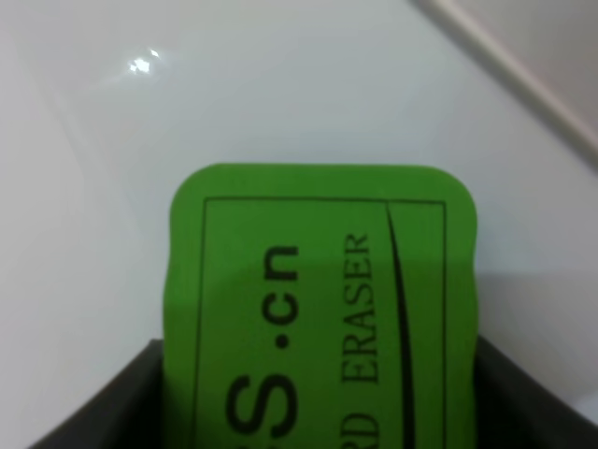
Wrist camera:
how far away is point x=519, y=138 from the camera in this shot
No need to be exact. Answer in a sentence.
I'd estimate 13 cm.
Depth of point x=564, y=46 from the viewer? No need to be exact. Tell me briefly.
Maybe 13 cm.
distance from camera to point x=243, y=303? No need to be exact. Tell me briefly.
9 cm or so.
dist point x=458, y=134 to point x=206, y=376? No need to be exact. Answer in a sentence.
They're about 8 cm apart.
What's the spatial distance between point x=519, y=138 and point x=243, y=303? No need to be exact. Answer in a sentence.
My estimate is 8 cm.
Can you tell me whether point x=229, y=335 or point x=458, y=134 is closer to the camera? Answer in a sentence.
It's point x=229, y=335.
